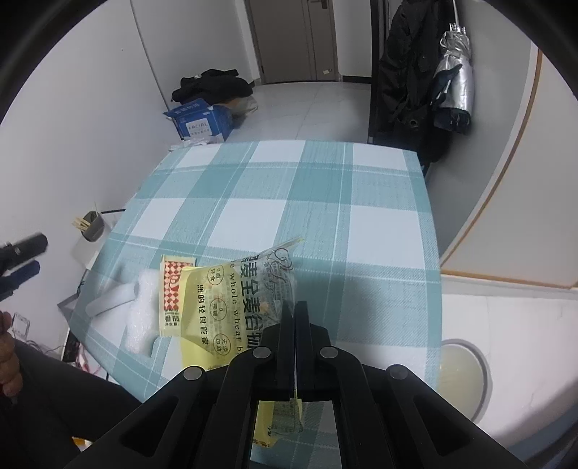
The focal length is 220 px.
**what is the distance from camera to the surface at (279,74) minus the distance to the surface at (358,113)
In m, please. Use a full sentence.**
The camera's distance to the surface at (279,74) is greater than its distance to the surface at (358,113) by 0.59 m.

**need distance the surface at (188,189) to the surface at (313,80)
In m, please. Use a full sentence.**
The real-world distance between the surface at (188,189) and the surface at (313,80) is approximately 2.36 m.

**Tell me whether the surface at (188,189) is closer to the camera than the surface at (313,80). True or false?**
true

